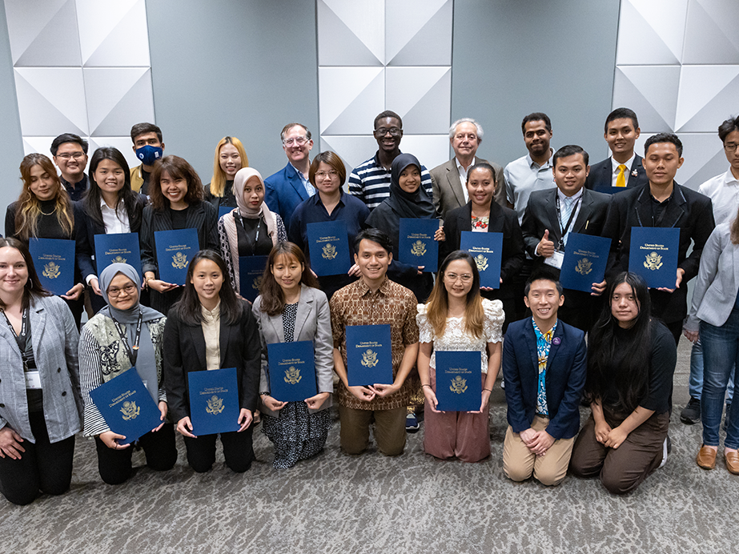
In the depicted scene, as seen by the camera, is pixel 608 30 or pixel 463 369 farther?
pixel 608 30

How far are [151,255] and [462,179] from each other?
2130 mm

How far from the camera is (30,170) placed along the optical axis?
9.78ft

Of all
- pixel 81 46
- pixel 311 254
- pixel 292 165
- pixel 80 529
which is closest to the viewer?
pixel 80 529

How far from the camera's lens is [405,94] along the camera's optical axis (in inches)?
191

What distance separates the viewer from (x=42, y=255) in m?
3.00

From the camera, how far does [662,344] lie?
2.63 m

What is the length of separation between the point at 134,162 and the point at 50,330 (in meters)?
2.88

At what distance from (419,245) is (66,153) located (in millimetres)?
2277

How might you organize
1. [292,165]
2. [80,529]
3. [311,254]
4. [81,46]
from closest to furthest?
[80,529] → [311,254] → [292,165] → [81,46]

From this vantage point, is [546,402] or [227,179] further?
[227,179]

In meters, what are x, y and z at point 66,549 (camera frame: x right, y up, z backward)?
(-1.34, -1.20, -2.30)

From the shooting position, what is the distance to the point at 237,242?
3.20 metres

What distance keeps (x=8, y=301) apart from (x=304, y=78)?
323 centimetres

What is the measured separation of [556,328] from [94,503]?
8.22 ft

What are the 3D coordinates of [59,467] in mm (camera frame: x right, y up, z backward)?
(-1568, -962, -2637)

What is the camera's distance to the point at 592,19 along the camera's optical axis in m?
4.77

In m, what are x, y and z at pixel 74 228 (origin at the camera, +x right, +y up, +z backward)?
(-1.76, 0.29, -3.13)

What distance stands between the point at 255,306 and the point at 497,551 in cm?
172

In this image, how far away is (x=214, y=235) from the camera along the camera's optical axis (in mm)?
3228

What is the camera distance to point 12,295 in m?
2.49

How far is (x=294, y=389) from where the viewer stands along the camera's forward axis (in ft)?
9.34
